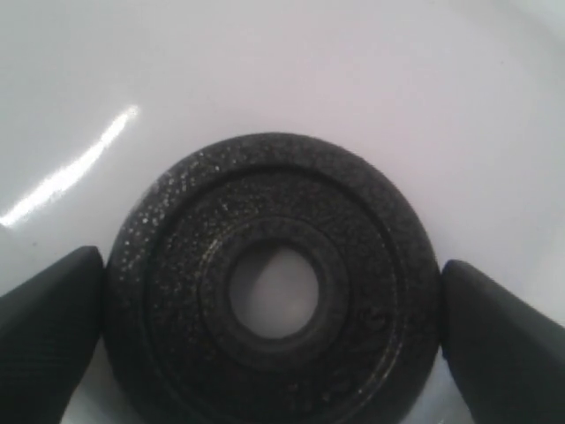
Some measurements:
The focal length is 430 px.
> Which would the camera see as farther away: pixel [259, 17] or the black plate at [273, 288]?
Pixel [259, 17]
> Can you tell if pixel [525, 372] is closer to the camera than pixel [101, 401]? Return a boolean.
True
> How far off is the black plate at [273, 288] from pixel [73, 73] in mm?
90 millimetres
